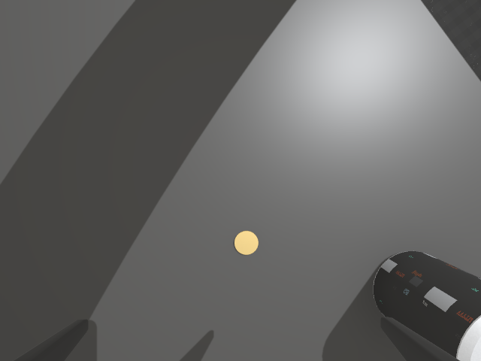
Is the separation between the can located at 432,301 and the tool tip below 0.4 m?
yes
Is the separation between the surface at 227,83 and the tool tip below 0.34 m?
yes
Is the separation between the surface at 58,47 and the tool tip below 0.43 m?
yes
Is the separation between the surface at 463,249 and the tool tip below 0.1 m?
no
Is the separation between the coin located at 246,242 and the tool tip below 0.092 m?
no
